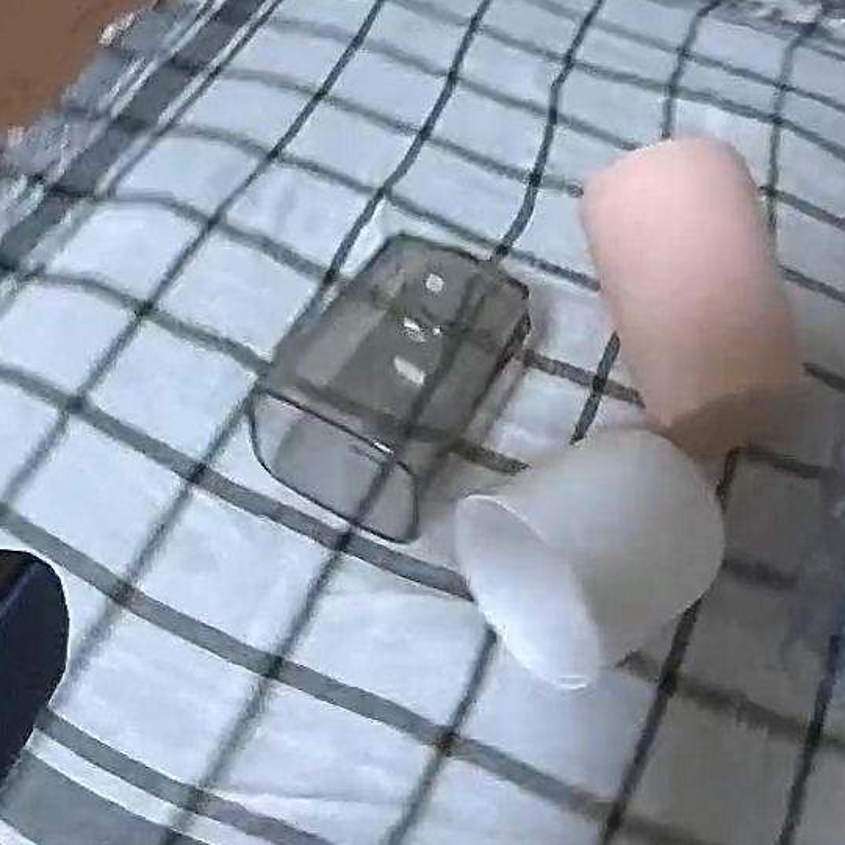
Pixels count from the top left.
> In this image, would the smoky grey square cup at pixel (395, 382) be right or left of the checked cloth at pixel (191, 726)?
right
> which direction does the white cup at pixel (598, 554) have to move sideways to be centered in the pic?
left
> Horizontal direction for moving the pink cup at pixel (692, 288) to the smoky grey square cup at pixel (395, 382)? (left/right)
left
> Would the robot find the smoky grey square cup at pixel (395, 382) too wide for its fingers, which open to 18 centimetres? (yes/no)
no
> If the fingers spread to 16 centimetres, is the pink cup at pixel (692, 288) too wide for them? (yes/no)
no
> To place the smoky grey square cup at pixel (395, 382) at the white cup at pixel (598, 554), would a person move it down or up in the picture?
down
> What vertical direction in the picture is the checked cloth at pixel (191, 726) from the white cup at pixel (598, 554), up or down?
down
